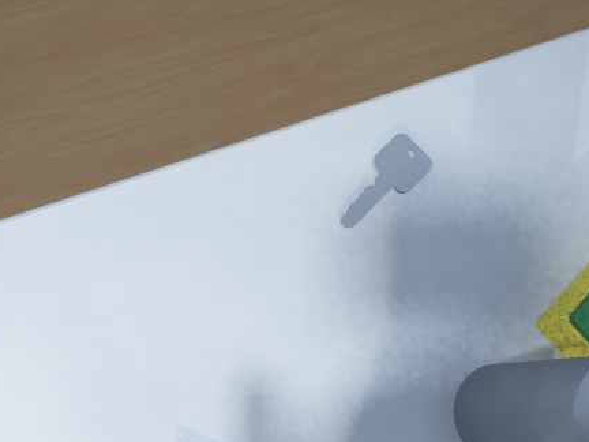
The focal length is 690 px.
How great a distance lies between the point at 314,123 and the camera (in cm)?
32.1

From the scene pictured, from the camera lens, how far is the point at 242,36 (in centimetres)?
129.5

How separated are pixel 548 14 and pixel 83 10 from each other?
914mm

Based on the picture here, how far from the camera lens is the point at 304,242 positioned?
0.31m

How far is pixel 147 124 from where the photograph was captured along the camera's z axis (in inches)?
47.62

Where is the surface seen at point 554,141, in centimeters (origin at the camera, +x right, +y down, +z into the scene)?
(12.5, -3.8, 35.0)

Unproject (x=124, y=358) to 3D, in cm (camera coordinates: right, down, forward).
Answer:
(-7.0, 5.6, 27.5)

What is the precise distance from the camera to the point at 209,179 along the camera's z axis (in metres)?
0.30

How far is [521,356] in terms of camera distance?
1.043ft

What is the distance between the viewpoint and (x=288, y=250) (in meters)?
0.30

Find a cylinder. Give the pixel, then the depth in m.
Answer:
(580, 419), 0.227 m

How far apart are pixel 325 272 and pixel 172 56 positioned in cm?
102.6

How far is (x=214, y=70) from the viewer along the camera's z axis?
49.83 inches
